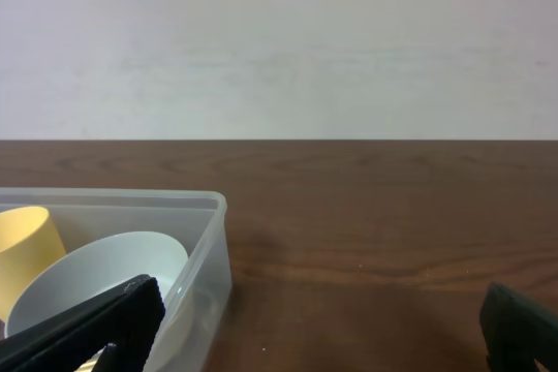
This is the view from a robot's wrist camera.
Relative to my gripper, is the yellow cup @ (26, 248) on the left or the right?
left
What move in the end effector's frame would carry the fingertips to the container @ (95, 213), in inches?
7.8 inches left, 3.0 inches down, 7.3 inches forward
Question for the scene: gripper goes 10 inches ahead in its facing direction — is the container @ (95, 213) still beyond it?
no
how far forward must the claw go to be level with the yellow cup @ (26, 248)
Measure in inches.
5.6 inches
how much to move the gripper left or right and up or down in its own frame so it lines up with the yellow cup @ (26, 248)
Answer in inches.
8.9 inches left, 3.2 inches down
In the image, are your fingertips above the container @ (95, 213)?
no
